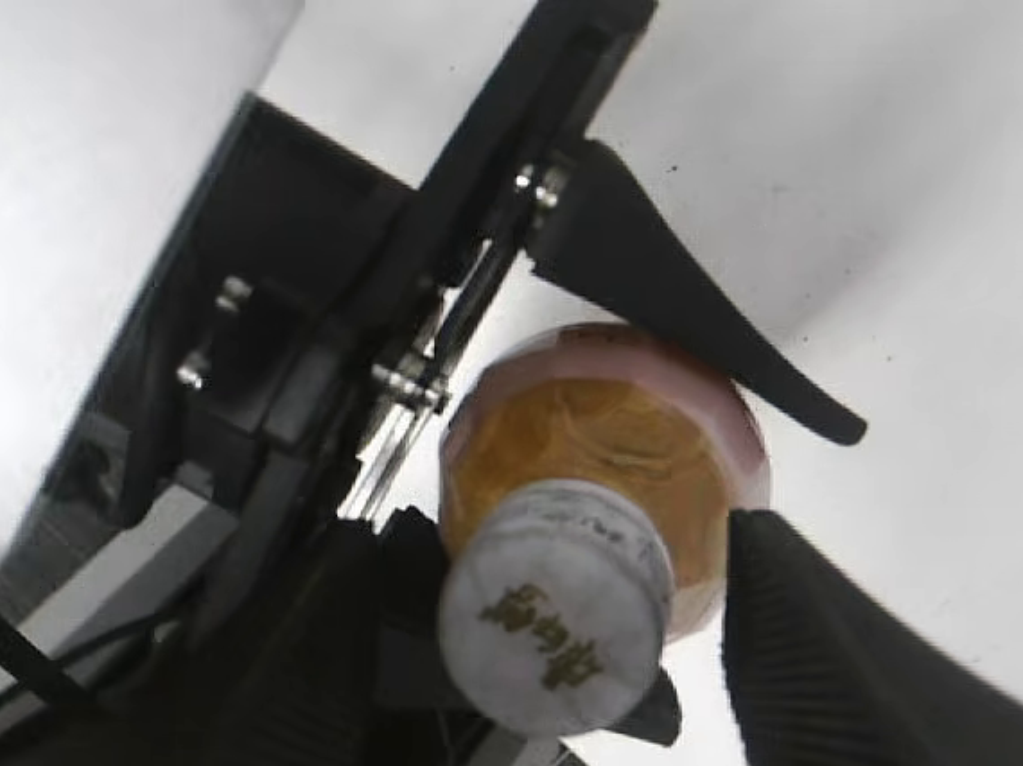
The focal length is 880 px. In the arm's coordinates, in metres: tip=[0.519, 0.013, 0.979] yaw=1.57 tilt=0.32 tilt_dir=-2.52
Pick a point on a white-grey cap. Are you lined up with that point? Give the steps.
White-grey cap: pixel (559, 591)
Spot straight below the gripper: (552, 581)
Gap right in the picture ~ 0.004 m
Gap up in the picture ~ 0.005 m
Picture right, in the arm's axes = (cos(yaw), sin(yaw)) = (cos(1.57), sin(1.57)) = (0.001, 1.000)
Picture up, in the arm's axes = (-sin(yaw), cos(yaw)) = (-1.000, 0.001)
Move = gap right * picture right + gap up * picture up = 0.004 * (0.001, 1.000) + 0.005 * (-1.000, 0.001) = (-0.005, 0.004) m
New position = tip + move = (0.519, 0.013) + (-0.005, 0.004) = (0.514, 0.017) m
Length of the move = sqrt((-0.005)**2 + 0.004**2) = 0.006 m
Lined up (within 0.02 m)? 0.006 < 0.02, so yes
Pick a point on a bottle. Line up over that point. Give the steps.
Bottle: pixel (602, 456)
Spot straight below the gripper: (552, 581)
Gap right in the picture ~ 0.004 m
Gap up in the picture ~ 0.012 m
Picture right, in the arm's axes = (cos(yaw), sin(yaw)) = (cos(1.57), sin(1.57)) = (0.001, 1.000)
Picture up, in the arm's axes = (-sin(yaw), cos(yaw)) = (-1.000, 0.001)
Move = gap right * picture right + gap up * picture up = 0.004 * (0.001, 1.000) + 0.012 * (-1.000, 0.001) = (-0.012, 0.004) m
New position = tip + move = (0.519, 0.013) + (-0.012, 0.004) = (0.507, 0.017) m
Length of the move = sqrt((-0.012)**2 + 0.004**2) = 0.013 m
Lined up before the move (within 0.02 m)? 0.013 < 0.02, so yes
